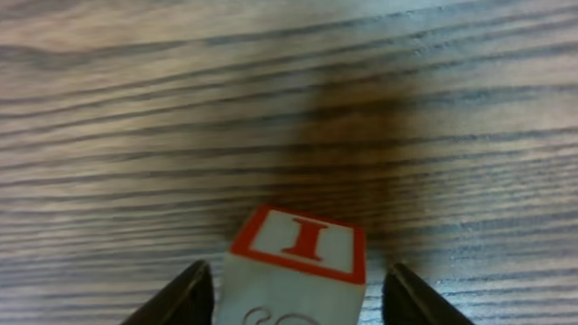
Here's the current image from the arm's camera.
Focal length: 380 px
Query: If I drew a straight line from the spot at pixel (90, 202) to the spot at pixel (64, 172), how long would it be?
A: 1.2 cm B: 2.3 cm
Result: A
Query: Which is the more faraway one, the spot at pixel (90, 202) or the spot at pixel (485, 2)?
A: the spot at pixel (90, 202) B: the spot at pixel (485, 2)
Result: A
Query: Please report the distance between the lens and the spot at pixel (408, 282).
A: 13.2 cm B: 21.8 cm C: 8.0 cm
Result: C
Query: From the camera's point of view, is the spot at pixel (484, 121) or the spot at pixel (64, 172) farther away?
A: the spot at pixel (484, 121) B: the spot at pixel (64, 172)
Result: B
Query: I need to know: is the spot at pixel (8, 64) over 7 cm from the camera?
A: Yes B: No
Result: A
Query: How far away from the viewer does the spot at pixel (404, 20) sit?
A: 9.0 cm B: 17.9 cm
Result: A
